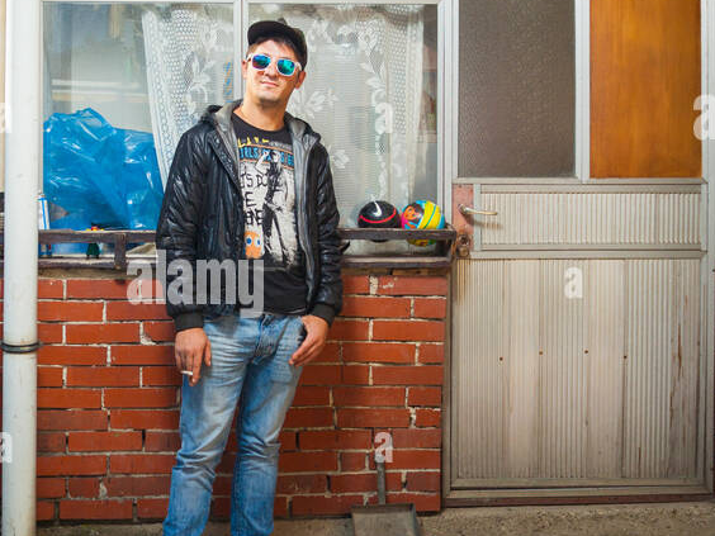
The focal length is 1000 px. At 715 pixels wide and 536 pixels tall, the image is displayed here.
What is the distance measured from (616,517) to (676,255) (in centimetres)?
132

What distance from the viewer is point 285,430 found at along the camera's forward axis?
4647mm

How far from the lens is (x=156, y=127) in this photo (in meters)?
4.79

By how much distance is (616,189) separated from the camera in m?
5.19

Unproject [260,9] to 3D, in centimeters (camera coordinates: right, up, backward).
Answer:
(-48, 124, -491)

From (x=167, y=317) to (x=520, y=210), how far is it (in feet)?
5.93

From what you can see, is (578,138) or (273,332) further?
(578,138)

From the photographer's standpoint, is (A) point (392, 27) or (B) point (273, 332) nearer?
(B) point (273, 332)

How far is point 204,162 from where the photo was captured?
394 centimetres

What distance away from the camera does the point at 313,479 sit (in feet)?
15.4

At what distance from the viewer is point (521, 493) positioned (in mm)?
5055

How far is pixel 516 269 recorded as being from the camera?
5.10 metres

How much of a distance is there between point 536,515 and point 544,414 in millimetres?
494

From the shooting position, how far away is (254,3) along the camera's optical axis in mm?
4884

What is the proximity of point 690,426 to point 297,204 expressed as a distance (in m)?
2.49

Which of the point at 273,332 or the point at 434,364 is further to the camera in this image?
the point at 434,364

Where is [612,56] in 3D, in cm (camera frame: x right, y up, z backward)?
(121, 102, -523)

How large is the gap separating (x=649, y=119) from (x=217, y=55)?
84.1 inches

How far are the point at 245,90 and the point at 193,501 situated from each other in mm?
1718

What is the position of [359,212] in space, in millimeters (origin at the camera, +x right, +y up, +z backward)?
(-3, 255, -4775)

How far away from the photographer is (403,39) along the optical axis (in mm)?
5048
